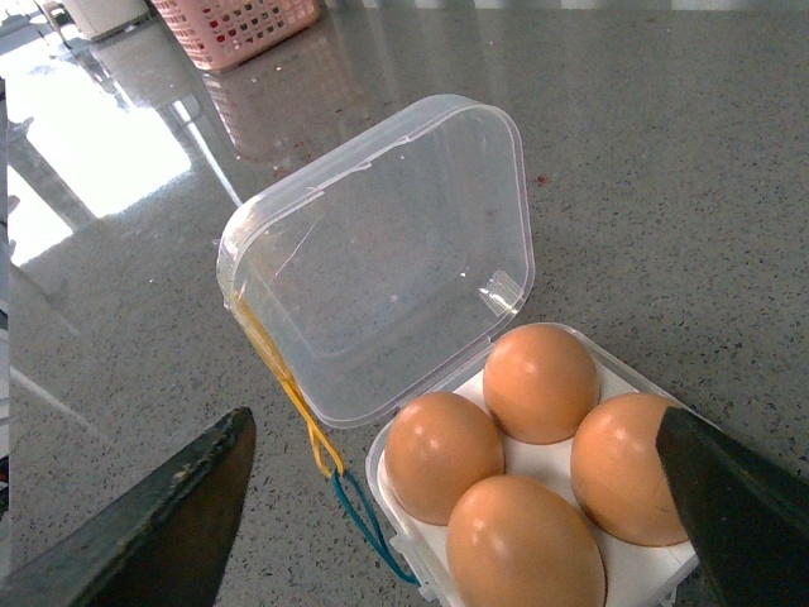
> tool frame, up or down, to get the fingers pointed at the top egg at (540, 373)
down
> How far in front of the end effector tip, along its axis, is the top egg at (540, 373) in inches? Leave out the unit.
2.5
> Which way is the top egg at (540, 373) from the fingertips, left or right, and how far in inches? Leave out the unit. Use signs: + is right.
1.5
